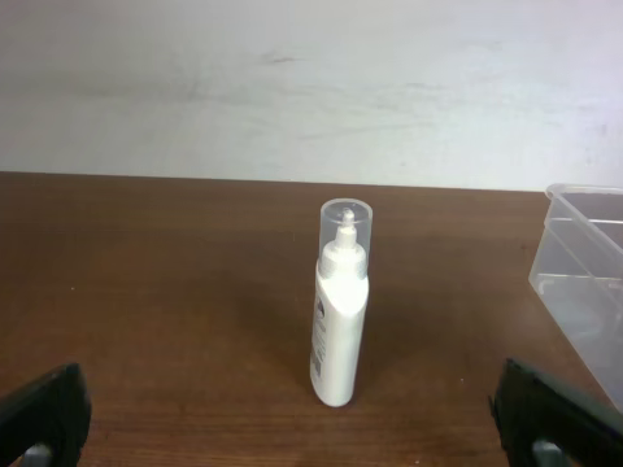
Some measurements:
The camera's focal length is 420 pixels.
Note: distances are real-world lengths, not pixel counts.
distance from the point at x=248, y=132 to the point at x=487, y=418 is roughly 45.1 cm
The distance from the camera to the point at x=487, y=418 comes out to 28.8 cm.
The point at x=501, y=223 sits 54.1 cm from the camera.
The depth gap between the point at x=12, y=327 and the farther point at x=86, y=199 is 20.8 cm.
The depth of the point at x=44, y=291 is 37.9 cm.
